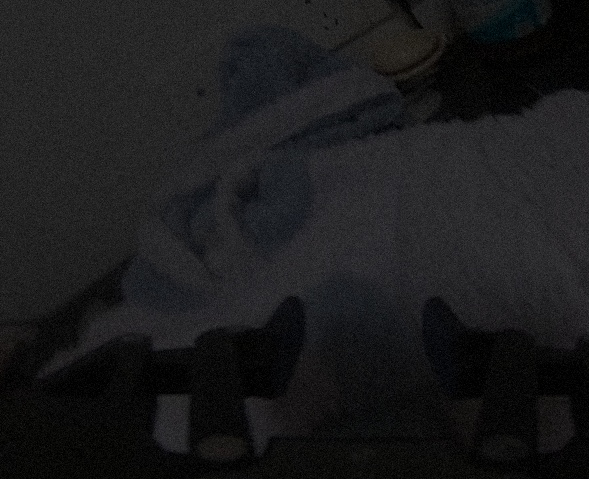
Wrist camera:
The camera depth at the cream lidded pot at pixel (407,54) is 488 mm.
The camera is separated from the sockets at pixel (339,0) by 496 mm.
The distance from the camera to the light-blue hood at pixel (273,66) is 460 mm.
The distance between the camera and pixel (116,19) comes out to 476 mm.
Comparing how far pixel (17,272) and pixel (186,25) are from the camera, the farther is pixel (17,272).
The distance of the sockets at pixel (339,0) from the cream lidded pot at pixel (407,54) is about 102 mm.
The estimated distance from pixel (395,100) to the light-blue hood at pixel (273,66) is 129 mm.
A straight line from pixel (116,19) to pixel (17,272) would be 415 mm long.
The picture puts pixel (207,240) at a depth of 465 mm.
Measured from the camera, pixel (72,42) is 482 mm away.
